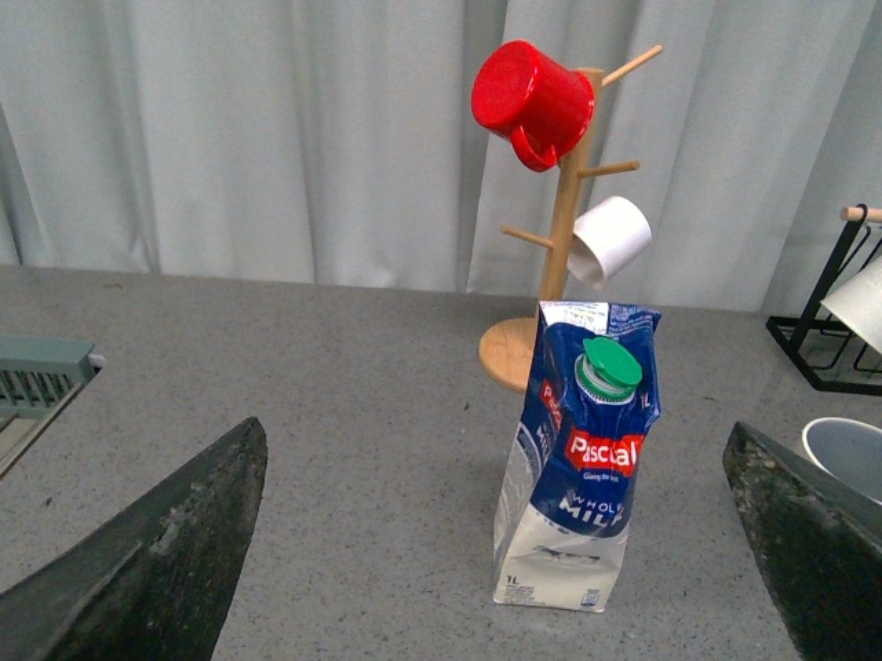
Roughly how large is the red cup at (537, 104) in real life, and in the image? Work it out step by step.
Real span: about 9.3 cm
Edges: (487, 59), (578, 141)
Span in pixels = sqrt((578 - 487)^2 + (141 - 59)^2) = 122 px
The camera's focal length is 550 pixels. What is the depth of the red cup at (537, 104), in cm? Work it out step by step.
Distance from the camera = focal length * real span / span in pixels = 550 * 9.3 / 122 = 41.9 cm
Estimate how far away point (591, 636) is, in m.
0.350
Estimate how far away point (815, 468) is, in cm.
8.5
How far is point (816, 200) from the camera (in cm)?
65.4
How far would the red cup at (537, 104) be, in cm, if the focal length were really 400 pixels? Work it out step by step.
Distance from the camera = focal length * real span / span in pixels = 400 * 9.3 / 122 = 30.5 cm
